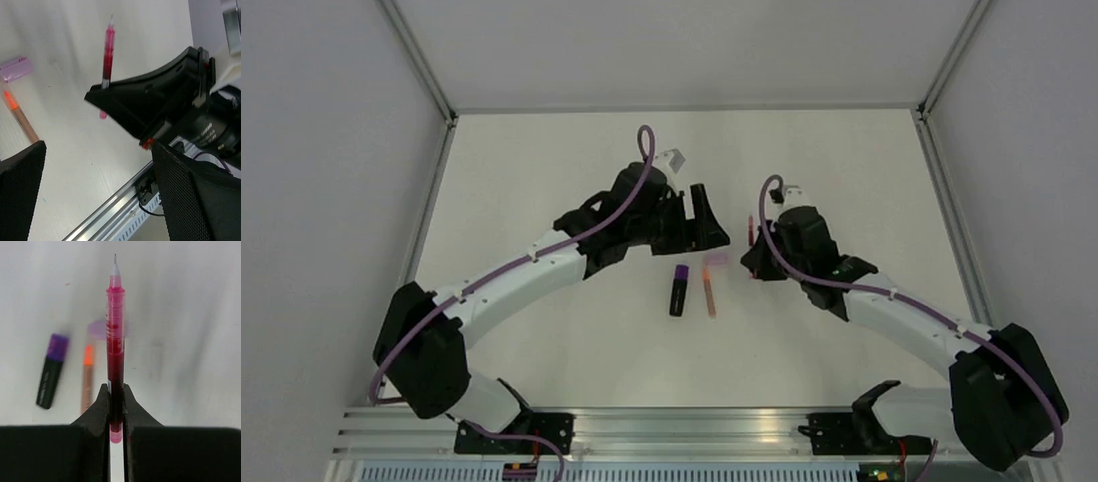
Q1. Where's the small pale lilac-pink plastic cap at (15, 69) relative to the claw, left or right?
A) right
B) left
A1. B

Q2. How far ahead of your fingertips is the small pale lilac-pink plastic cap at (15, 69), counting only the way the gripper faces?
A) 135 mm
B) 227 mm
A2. A

